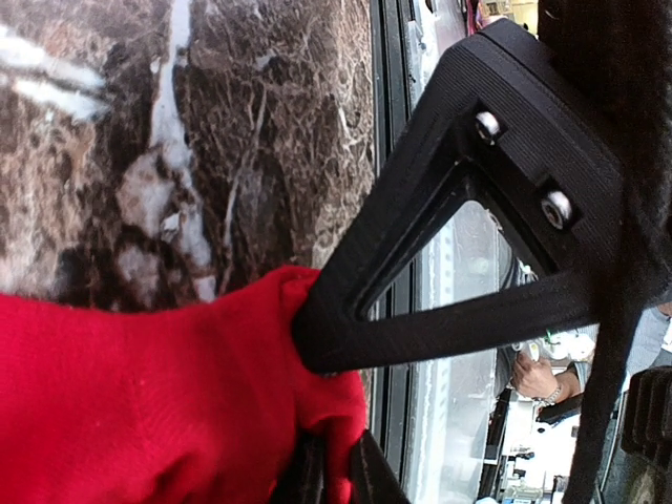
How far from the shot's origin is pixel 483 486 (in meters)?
0.55

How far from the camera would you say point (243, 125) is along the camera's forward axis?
0.08 metres

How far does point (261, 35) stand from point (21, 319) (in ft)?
0.29

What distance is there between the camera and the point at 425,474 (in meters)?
0.20

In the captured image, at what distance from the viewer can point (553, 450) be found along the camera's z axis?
7.863 feet

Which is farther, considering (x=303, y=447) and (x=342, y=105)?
(x=342, y=105)

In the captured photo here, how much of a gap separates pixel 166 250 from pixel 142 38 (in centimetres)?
4.2

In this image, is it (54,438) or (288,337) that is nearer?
(54,438)

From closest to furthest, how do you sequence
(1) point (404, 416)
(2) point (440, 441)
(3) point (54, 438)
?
(3) point (54, 438), (1) point (404, 416), (2) point (440, 441)

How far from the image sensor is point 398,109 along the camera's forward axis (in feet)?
0.57

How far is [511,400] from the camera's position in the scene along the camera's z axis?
752 millimetres

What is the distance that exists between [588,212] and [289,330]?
0.07 metres

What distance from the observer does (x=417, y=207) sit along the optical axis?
0.07 metres

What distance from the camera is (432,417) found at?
20.0cm

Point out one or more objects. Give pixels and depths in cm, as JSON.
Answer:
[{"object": "red fabric", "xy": [137, 399], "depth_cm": 5.1}]

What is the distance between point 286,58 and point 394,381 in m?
0.14

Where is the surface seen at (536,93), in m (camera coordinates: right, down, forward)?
(0.039, -0.030, 0.055)

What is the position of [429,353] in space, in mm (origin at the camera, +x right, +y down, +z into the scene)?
(20, 19, 66)
